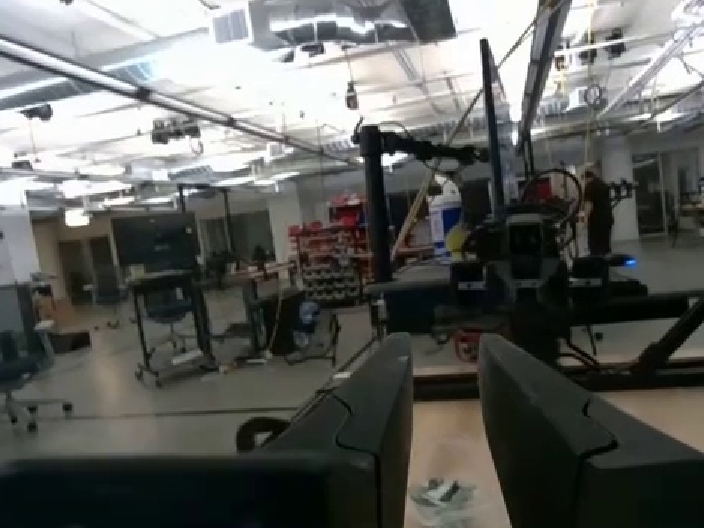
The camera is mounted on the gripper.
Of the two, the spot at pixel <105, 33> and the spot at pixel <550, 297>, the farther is the spot at pixel <105, 33>.
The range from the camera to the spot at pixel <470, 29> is 361 cm.
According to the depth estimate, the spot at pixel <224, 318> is 440 cm from the camera.
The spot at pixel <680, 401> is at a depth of 57 cm.
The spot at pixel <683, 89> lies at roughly 382 cm from the camera.
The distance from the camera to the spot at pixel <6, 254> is 432 cm.
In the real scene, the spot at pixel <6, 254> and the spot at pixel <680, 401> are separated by 498 cm, point to point.
